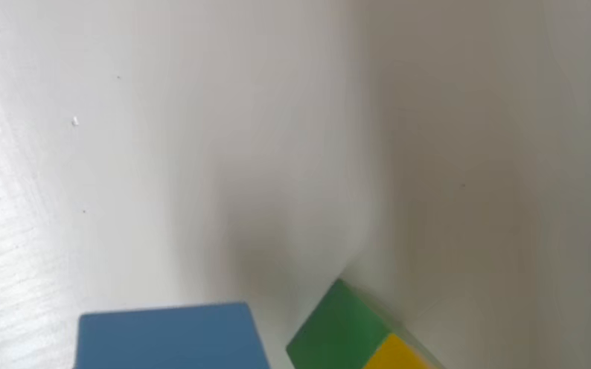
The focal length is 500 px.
How far is the point at 243,173 from the point at 557,300, in metres? Leave out the unit.
=> 0.127
Camera distance of the point at 301,154, in metres? Leave out the unit.
=> 0.174
Can you tell me whether the point at 135,111 or the point at 412,169 is closer to the camera?
=> point at 135,111
Give me the depth of the point at 165,146. (Unit: metres) Leave out the unit.
=> 0.158
Is the point at 428,19 or is the point at 557,300 the farther one from the camera?
=> point at 557,300
